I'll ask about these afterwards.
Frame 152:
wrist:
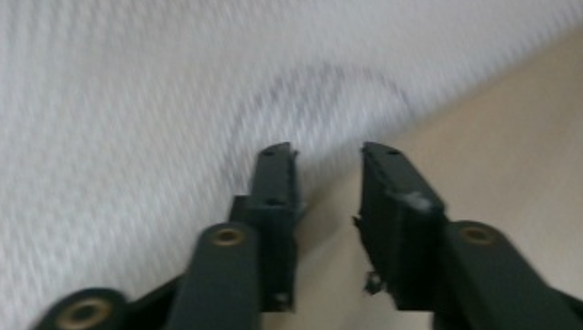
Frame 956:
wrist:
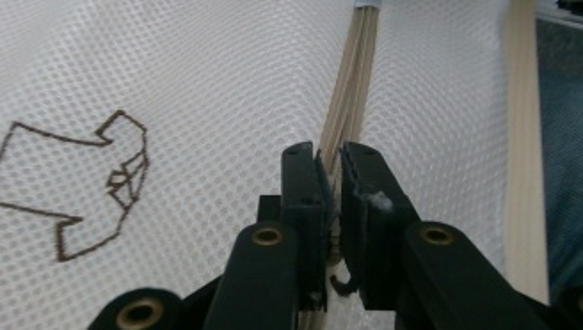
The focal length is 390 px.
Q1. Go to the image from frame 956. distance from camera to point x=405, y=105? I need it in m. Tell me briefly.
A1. The image puts point x=405, y=105 at a depth of 0.165 metres.

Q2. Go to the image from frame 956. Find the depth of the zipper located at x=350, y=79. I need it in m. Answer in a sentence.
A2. Relative to the camera, the zipper located at x=350, y=79 sits at a depth of 0.175 metres.

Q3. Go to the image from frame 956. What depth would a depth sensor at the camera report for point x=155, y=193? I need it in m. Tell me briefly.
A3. The distance from the camera to point x=155, y=193 is 0.156 metres.

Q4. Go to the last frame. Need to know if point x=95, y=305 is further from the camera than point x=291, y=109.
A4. No.

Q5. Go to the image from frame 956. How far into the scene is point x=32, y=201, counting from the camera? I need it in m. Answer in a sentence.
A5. Seen from the camera, point x=32, y=201 lies at a depth of 0.150 metres.

